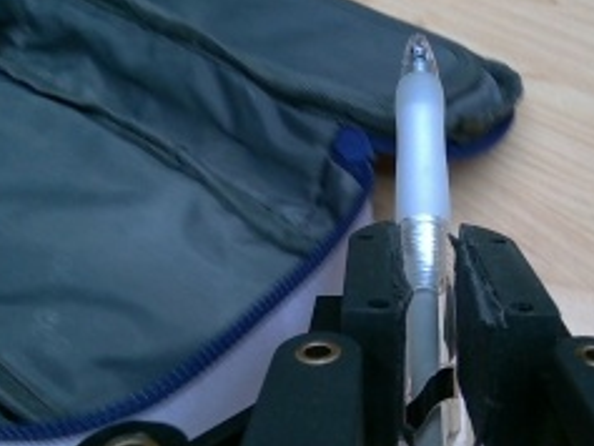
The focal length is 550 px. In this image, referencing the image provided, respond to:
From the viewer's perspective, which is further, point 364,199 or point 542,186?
point 542,186

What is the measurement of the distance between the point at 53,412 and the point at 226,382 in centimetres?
6.2

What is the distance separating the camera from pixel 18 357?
16.3cm

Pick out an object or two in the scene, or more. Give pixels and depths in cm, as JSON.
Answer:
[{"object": "case", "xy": [104, 204], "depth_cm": 19.7}, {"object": "pen", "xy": [422, 126], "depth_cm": 11.9}]

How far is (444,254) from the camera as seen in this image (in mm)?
99

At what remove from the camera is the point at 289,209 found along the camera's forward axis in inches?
7.50

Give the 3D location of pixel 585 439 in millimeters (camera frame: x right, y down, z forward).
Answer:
(32, 24, 56)

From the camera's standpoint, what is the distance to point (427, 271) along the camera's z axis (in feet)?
0.315

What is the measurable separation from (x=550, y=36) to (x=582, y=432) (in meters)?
0.252

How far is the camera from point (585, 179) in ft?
0.671

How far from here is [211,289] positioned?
0.579 feet

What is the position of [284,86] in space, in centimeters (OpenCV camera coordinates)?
(-0.3, -4.4, 18.1)

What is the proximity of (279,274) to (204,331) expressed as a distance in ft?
0.096

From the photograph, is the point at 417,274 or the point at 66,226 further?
the point at 66,226

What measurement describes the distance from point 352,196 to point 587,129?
0.123m

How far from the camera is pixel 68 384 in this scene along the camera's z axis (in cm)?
15.9

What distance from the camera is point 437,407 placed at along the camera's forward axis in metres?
0.085

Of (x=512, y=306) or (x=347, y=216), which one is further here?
(x=347, y=216)
